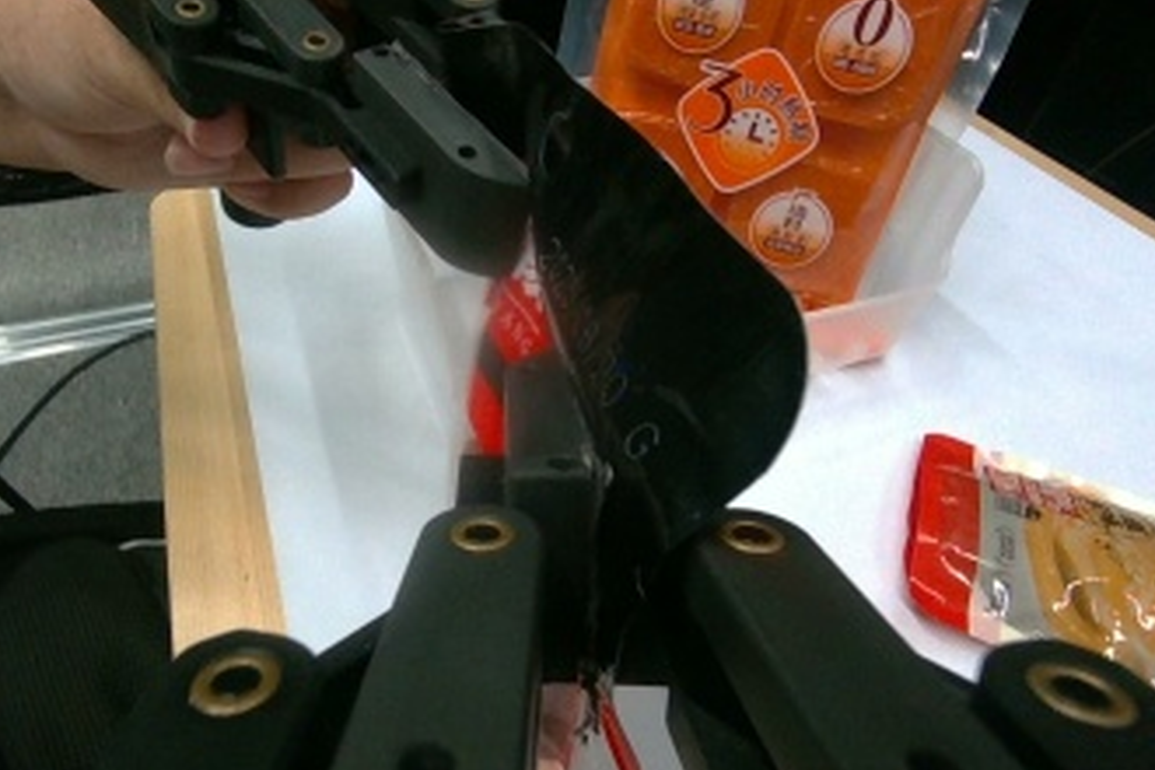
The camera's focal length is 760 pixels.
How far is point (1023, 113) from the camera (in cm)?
134.2
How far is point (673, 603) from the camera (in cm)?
7.7
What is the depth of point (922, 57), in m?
0.306
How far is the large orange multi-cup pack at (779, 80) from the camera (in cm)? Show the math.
True span ≈ 14.9 cm
Edge pixels: (605, 1), (918, 143)
Apparent span = √((918 - 605)² + (143 - 1)²) = 344 px
Distance = focal length × true span / apparent span = 760 × 14.9 / 344 = 32.9 cm
